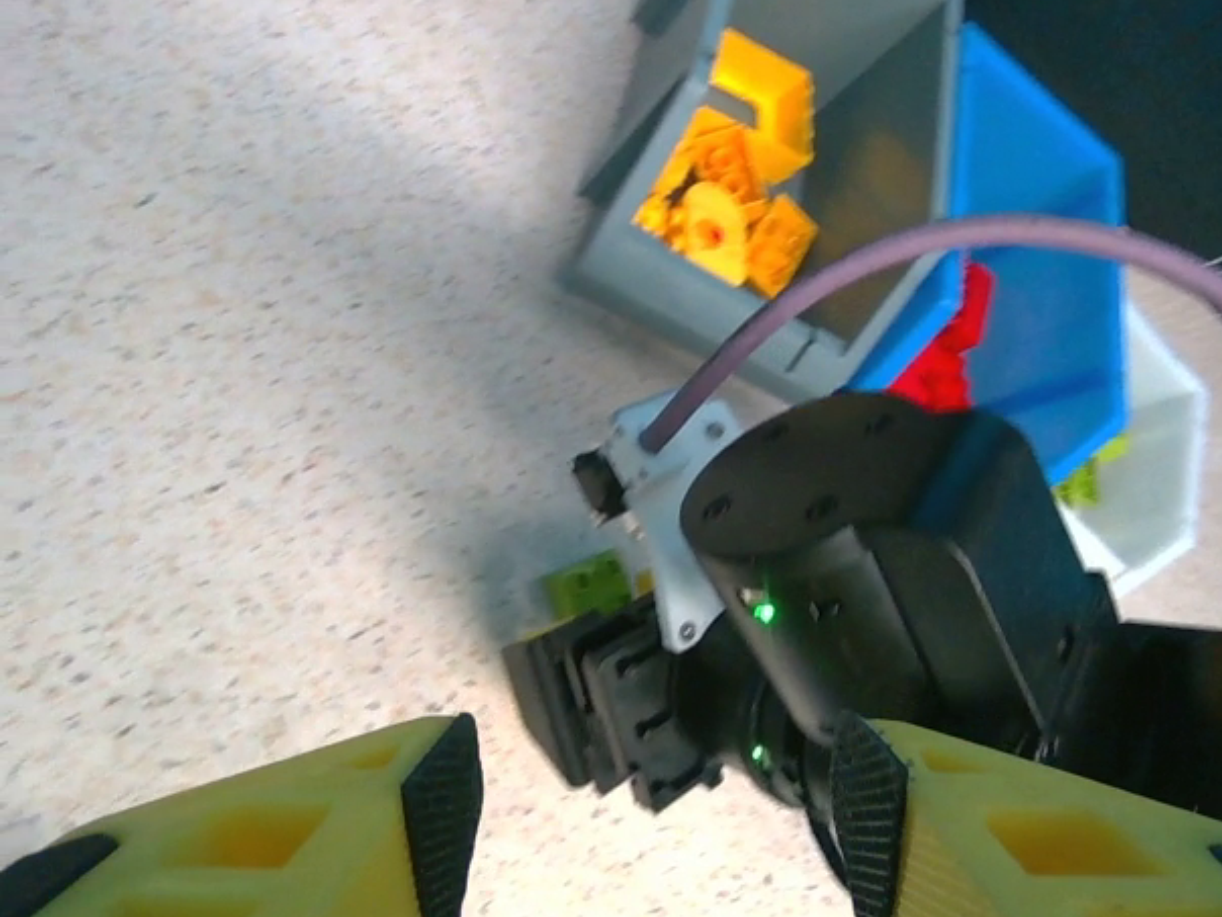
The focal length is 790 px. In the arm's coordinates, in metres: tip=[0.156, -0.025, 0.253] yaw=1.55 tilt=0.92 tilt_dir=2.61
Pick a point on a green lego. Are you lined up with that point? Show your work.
Green lego: at (589, 579)
Spot straight below the gripper: (310, 722)
Offset right in the picture ≈ 0.105 m
Offset up in the picture ≈ 0.060 m
Picture right, in the arm's axes = (cos(yaw), sin(yaw)) = (cos(1.55), sin(1.55)) = (0.021, 1.000)
Picture up, in the arm's axes = (-sin(yaw), cos(yaw)) = (-1.000, 0.021)
Move = offset right × picture right + offset up × picture up = 0.105 × (0.021, 1.000) + 0.060 × (-1.000, 0.021) = (-0.058, 0.106) m
New position = tip + move = (0.156, -0.025) + (-0.058, 0.106) = (0.098, 0.081) m
Length of the move = √((-0.058)² + 0.106²) = 0.121 m
Lined up (within 0.02 m)? 0.121 ≥ 0.02, so no
